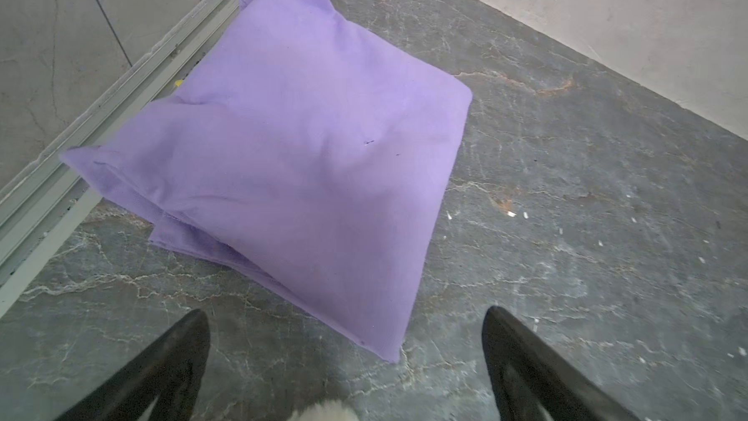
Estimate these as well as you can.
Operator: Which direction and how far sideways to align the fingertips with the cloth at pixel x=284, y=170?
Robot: Just about 3.8 cm to the left.
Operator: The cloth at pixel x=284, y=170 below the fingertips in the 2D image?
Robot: No.
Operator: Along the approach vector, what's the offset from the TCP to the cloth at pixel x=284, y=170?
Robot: 10.1 cm along the approach axis.
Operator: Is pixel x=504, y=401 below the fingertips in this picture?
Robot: Yes.
